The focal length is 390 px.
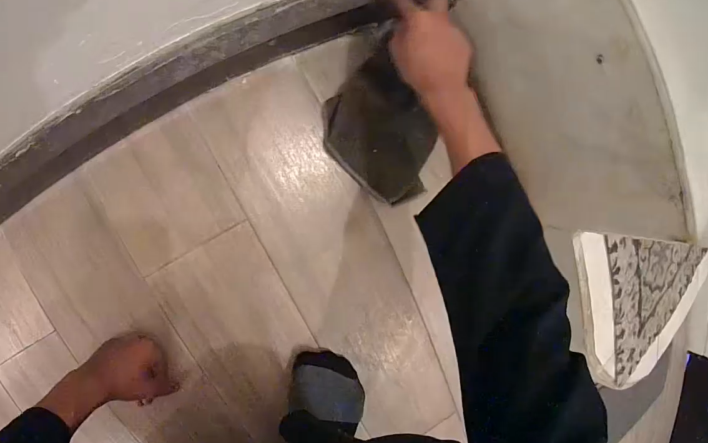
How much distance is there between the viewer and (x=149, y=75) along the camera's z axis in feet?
1.103

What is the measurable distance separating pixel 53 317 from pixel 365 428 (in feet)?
1.551

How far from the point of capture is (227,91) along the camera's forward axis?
1.420 ft

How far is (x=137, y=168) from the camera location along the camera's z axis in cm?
40.2

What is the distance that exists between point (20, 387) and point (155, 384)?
22.1cm

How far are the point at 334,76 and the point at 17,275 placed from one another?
1.622 feet

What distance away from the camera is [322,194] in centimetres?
48.5

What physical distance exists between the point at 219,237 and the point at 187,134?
0.132m

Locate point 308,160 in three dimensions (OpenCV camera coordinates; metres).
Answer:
(-0.056, -0.076, 0.476)

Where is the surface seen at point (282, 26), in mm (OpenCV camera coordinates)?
(-69, -215, 380)

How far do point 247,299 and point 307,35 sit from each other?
0.353 meters

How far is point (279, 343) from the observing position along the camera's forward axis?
1.561 feet

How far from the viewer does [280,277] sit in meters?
0.473

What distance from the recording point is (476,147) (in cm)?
35.2

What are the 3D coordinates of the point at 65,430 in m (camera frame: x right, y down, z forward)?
(-0.260, 0.197, 0.243)

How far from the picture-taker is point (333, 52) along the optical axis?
0.475 meters

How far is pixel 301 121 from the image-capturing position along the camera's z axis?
1.548 feet

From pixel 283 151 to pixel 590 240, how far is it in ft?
1.592
